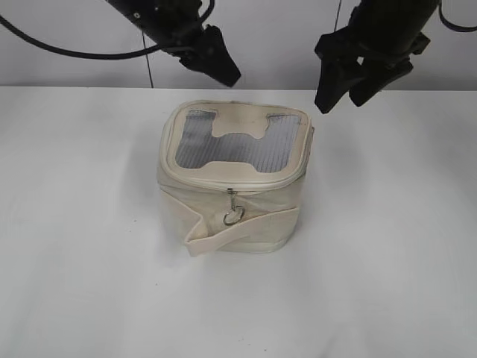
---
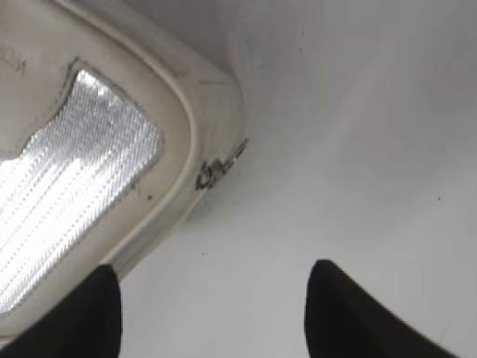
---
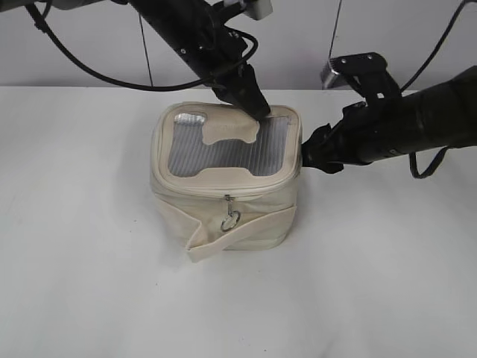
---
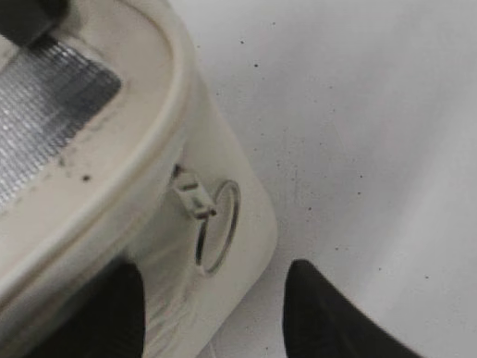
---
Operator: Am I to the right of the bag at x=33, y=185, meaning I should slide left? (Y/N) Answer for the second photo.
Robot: Y.
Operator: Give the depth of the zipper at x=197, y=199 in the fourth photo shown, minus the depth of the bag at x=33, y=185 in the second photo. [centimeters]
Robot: -6.1 centimetres.
